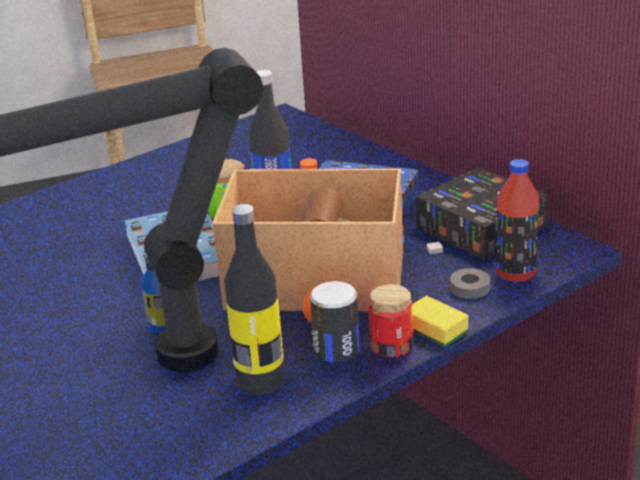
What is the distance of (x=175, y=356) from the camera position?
5.671ft

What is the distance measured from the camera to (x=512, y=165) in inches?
72.45

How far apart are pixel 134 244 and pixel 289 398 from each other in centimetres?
53.7

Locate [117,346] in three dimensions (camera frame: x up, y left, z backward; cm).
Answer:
(-17.6, 33.4, -181.9)

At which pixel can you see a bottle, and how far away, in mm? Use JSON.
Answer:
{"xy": [253, 311], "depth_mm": 1607}

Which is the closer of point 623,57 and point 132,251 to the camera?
point 623,57

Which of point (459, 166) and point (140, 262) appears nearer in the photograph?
point (140, 262)

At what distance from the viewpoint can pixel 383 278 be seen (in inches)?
72.05

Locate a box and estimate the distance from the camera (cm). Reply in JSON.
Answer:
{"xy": [468, 211], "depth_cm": 200.8}

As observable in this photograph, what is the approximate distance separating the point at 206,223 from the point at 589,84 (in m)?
0.756

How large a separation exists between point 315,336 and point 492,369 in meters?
0.898

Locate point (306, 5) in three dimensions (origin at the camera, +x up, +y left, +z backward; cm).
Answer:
(55.2, 3.2, -259.6)

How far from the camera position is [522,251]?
189.0 centimetres

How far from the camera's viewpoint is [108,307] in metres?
1.926

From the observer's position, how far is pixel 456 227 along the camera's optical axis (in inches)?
79.31

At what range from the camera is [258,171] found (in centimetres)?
197.7

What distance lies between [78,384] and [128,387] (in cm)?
8.3

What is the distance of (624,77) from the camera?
1.929 m

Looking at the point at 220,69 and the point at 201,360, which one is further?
the point at 201,360
